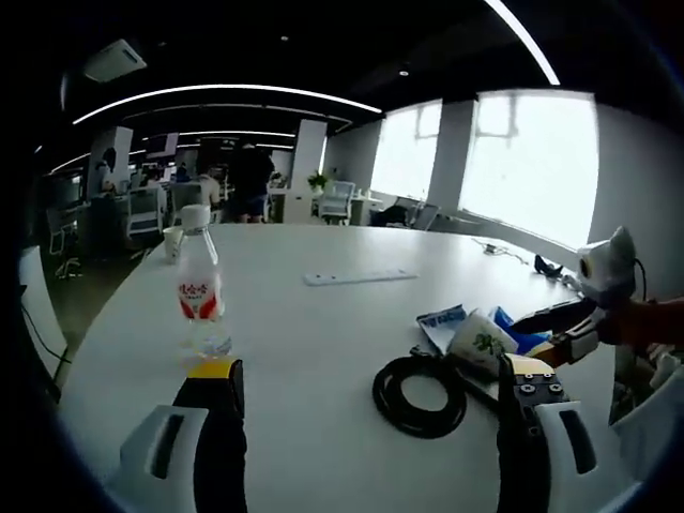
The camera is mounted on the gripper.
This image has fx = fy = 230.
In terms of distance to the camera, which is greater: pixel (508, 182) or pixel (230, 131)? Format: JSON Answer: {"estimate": "pixel (230, 131)"}
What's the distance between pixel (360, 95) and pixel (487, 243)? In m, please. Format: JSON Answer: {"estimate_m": 3.88}
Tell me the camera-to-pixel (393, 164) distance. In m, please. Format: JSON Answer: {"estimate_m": 3.85}
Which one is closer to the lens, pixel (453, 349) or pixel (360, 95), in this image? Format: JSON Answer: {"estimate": "pixel (453, 349)"}
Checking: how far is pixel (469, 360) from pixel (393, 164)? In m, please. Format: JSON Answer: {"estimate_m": 4.14}
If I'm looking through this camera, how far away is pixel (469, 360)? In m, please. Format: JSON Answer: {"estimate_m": 0.23}
